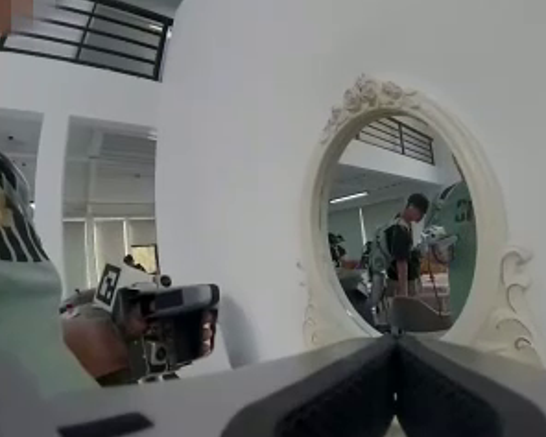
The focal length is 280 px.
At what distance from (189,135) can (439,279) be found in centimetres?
170.9

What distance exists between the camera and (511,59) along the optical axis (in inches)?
13.12

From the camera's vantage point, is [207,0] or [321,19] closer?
[321,19]

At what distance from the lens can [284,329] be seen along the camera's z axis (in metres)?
0.959

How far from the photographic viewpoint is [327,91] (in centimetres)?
74.8

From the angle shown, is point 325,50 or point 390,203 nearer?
point 390,203

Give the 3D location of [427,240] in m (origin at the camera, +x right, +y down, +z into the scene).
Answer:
(0.322, 0.053, 0.532)

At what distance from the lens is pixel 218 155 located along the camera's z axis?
4.548 feet

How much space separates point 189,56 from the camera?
203.5cm

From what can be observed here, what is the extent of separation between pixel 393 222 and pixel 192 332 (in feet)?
1.538

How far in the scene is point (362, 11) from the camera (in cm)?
63.8

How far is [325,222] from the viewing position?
792 millimetres

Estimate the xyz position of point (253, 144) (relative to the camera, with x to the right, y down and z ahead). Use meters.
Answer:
(-0.082, -0.279, 1.098)

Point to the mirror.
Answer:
(401,225)

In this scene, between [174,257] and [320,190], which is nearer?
[320,190]

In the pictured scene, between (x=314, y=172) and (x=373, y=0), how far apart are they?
51.4 centimetres

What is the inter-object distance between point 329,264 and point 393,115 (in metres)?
0.445

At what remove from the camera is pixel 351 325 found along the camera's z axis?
2.314 ft
